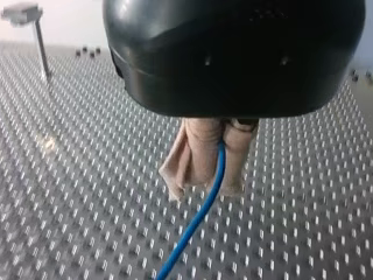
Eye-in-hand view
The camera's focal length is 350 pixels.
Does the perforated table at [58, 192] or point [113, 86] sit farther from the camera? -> Point [113, 86]
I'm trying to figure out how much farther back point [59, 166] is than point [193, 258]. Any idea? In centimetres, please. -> 10.9cm
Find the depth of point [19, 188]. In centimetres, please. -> 36.5cm
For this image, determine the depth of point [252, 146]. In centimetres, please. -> 44.3cm
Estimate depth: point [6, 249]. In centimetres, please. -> 29.7cm
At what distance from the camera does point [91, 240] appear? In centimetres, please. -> 30.7cm
